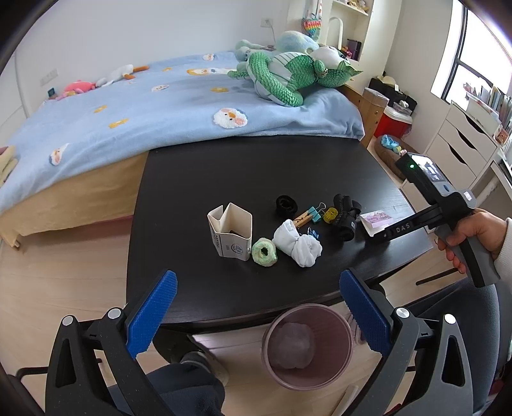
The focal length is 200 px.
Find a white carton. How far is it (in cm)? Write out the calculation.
Location: (232, 226)
Endpoints: (211, 231), (251, 231)
Apparent span = 251 - 211 = 40 px
Physical span ~ 4.9 cm
Depth = focal length * physical span / apparent span = 200 * 4.9 / 40 = 24.5 cm
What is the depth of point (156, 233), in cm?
28.2
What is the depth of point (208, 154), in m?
0.405
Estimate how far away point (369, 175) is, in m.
0.420
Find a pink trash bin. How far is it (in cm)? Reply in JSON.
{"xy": [329, 327], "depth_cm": 43.0}
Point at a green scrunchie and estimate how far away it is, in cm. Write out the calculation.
Location: (264, 253)
Endpoints: (251, 253), (275, 250)
Apparent span = sqrt((275 - 251)**2 + (253 - 250)**2) = 24 px
Physical span ~ 3.1 cm
Depth = focal length * physical span / apparent span = 200 * 3.1 / 24 = 25.8 cm
